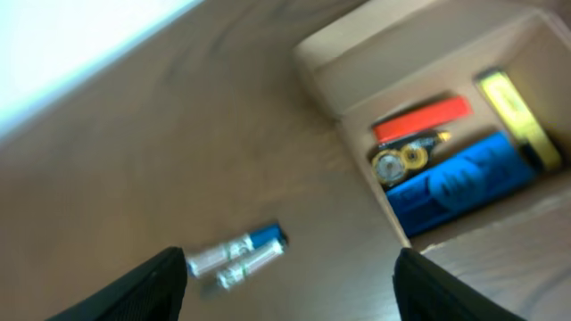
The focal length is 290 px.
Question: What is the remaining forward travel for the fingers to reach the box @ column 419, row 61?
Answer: About 21.1 centimeters

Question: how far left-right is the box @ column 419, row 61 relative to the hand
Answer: 12.3 centimeters to the right

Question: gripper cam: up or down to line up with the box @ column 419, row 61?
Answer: Up

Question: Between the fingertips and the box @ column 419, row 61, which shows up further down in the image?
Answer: The fingertips

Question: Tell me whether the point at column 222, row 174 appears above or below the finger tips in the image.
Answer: Above

